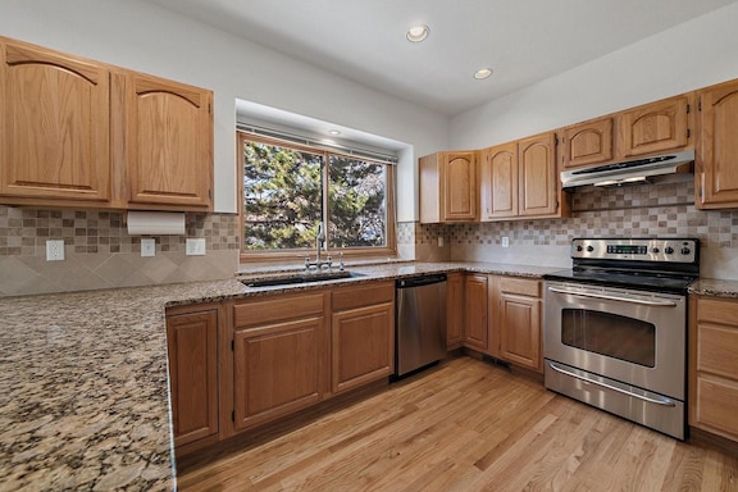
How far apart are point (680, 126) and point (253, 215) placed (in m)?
3.17

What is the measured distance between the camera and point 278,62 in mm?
2543

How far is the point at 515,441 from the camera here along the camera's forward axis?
1.85 m

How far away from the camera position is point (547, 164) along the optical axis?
8.86ft

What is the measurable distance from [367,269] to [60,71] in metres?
2.29

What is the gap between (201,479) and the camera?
164 centimetres

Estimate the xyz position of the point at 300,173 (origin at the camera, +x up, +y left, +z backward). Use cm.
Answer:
(69, 65, -306)

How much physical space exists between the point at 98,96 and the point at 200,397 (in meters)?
1.66

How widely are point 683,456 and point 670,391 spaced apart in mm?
329

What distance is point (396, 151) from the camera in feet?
12.1

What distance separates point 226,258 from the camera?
7.68ft

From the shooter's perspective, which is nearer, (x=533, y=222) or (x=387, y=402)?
(x=387, y=402)

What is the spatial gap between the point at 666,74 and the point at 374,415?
3224mm

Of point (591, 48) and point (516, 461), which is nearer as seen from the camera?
point (516, 461)

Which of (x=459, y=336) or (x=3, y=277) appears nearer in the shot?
(x=3, y=277)

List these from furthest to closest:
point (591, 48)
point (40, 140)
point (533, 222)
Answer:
point (533, 222) > point (591, 48) > point (40, 140)

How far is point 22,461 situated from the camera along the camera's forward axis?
0.43 meters

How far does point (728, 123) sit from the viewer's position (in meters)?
1.84

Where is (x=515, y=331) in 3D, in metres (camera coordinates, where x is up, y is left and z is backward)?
(-0.72, -1.24, -2.67)

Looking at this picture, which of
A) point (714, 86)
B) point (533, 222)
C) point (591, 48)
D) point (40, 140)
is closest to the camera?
point (40, 140)

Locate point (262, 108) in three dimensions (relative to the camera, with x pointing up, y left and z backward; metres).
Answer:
(1.08, 0.84, -2.53)

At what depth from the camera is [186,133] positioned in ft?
6.32

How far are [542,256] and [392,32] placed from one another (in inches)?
93.3
